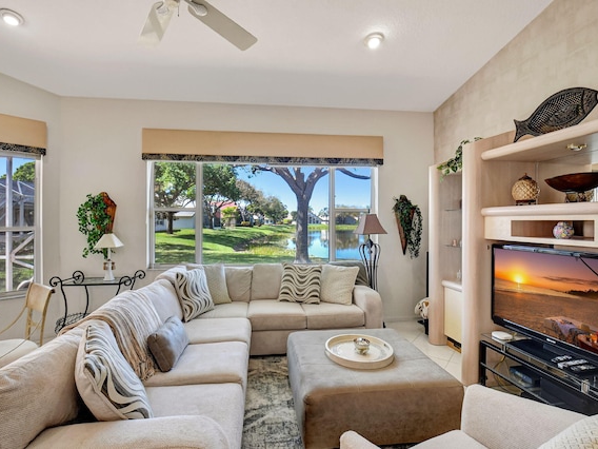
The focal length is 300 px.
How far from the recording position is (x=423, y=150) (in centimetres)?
412

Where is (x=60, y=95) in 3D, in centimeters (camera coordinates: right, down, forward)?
(-281, -152, 341)

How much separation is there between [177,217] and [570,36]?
13.9ft

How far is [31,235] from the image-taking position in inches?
130

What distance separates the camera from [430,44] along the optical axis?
2864 mm

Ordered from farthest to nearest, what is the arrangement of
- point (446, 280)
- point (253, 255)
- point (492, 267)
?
point (253, 255), point (446, 280), point (492, 267)

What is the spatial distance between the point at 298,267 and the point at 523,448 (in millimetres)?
2525

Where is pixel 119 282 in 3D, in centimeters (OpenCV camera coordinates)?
(-204, 66, 330)

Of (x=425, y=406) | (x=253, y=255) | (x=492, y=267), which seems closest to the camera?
(x=425, y=406)

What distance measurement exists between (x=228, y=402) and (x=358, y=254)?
296 centimetres

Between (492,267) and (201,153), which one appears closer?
(492,267)

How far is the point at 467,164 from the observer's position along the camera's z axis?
2.49 m

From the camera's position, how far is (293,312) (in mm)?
3000

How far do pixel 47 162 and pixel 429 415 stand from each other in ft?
14.4

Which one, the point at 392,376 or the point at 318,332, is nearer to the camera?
the point at 392,376

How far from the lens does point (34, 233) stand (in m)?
3.32

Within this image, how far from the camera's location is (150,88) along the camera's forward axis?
131 inches

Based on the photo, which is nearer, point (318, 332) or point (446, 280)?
point (318, 332)

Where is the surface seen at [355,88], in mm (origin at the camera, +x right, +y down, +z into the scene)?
(650, -1590, 3499)

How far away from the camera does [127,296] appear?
1.89 metres

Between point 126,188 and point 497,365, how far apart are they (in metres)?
4.14

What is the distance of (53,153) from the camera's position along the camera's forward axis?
3.40 meters

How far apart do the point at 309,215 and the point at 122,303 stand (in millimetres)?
2697
